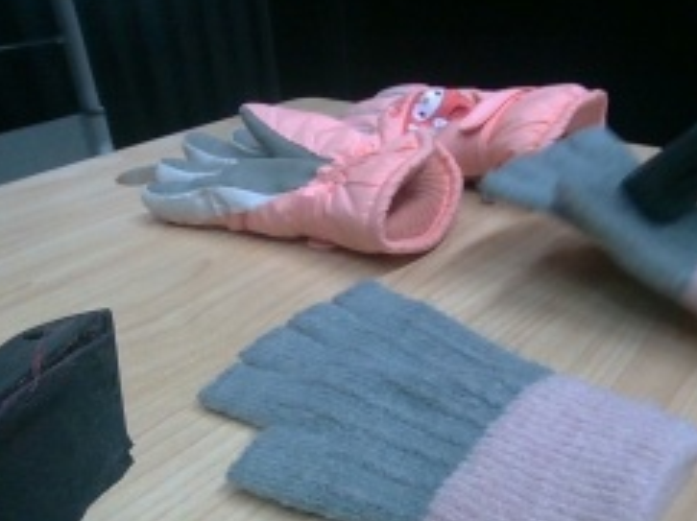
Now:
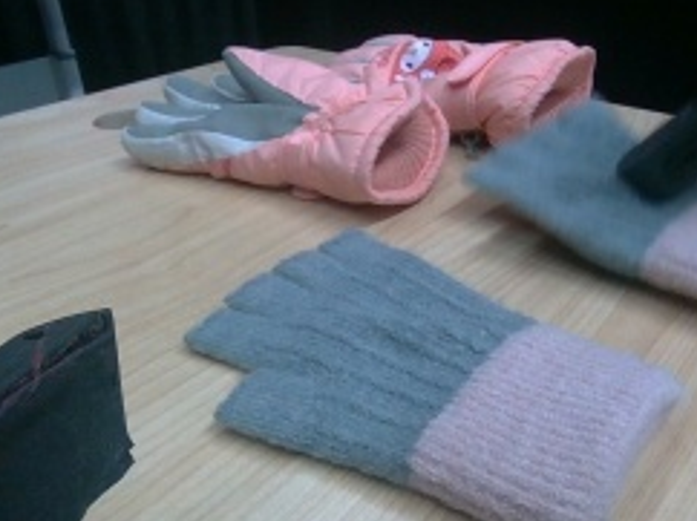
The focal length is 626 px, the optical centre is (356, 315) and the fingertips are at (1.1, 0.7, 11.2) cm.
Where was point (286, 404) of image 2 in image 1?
[298, 463]
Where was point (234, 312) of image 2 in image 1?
[248, 367]
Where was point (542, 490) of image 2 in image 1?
out of view
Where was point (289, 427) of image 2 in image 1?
[301, 487]
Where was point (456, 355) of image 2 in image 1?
[471, 409]
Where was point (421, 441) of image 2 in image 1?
[435, 502]
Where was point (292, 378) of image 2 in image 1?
[305, 436]
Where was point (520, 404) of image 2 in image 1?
[537, 461]
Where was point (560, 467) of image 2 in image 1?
out of view
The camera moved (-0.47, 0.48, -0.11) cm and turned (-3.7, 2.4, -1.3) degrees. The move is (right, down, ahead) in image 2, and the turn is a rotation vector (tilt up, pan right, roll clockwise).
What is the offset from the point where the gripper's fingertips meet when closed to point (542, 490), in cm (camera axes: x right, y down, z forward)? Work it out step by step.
In image 1: out of view, so can't triangulate
Depth by eye ≈ 15.5 cm
Right of the camera = (x - centre x) × depth / focal length = (542 - 356) × 15.5 / 626 = 4.6 cm
Down from the camera = (y - centre y) × depth / focal length = (490 - 315) × 15.5 / 626 = 4.3 cm
From the fingertips = (right, down, depth) - fingertips = (4.6, 4.3, 15.5) - (1.1, 0.7, 11.2) = (3.5, 3.6, 4.3) cm
If I closed now, would that point be between the fingertips? no
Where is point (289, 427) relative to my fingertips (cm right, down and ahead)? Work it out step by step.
In image 1: (301, 487)
Lens distortion: small
With the camera's turn undone = (301, 487) rotated by (3.7, -2.4, 1.3) degrees = (272, 443)
Parallax in x = 272 - 289 = -17 px
Pixels from centre = 272 - 356 = -84 px
Depth = (focal length × move right - pixels from centre × move ahead) / parallax = (626 × (-0.47) - (-84) × (-0.11)) / (-17) = (-294.22 - 9.24) / (-17) = -303.46 / (-17) = 17.9 cm
Right of the camera = (x - centre x) × depth / focal length = (289 - 356) × 17.9 / 626 = -1.9 cm
Down from the camera = (y - centre y) × depth / focal length = (427 - 315) × 17.9 / 626 = 3.2 cm
From the fingertips = (right, down, depth) - fingertips = (-1.9, 3.2, 17.9) - (1.1, 0.7, 11.2) = (-3.0, 2.5, 6.7) cm
If I closed now, would that point be between the fingertips? no
